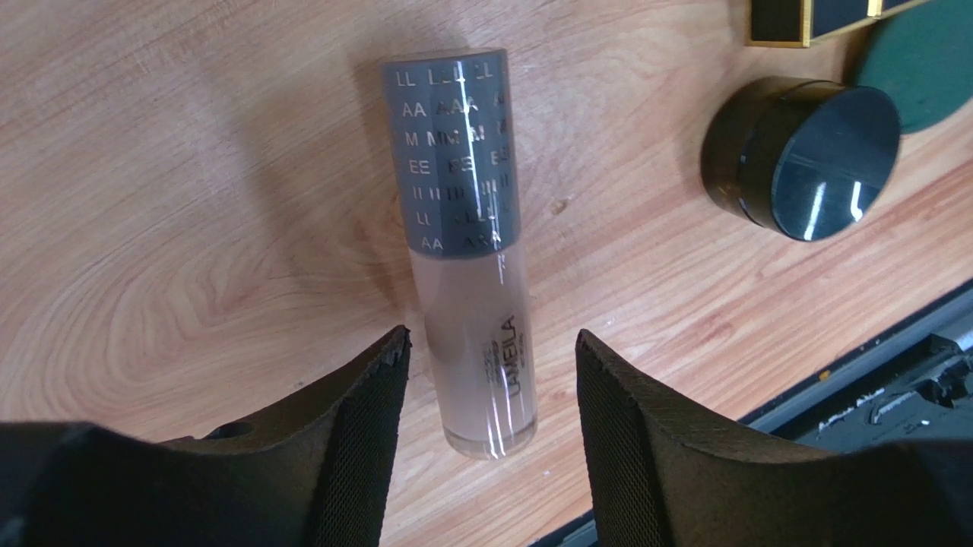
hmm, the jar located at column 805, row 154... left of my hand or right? right
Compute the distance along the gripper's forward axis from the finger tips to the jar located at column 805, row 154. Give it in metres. about 0.033 m
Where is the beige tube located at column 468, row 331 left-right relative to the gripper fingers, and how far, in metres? left: 0.006 m
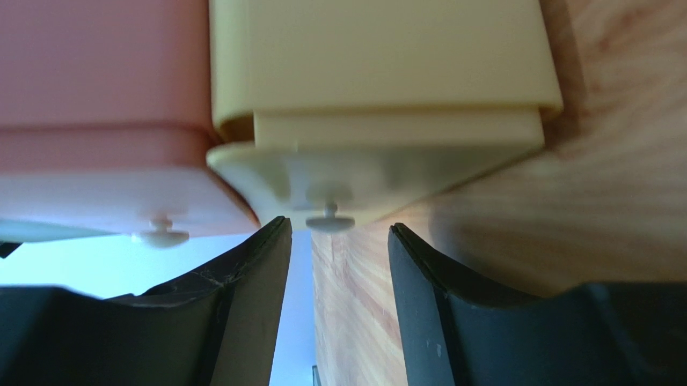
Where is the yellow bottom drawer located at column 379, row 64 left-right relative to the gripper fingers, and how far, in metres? right: 0.009 m
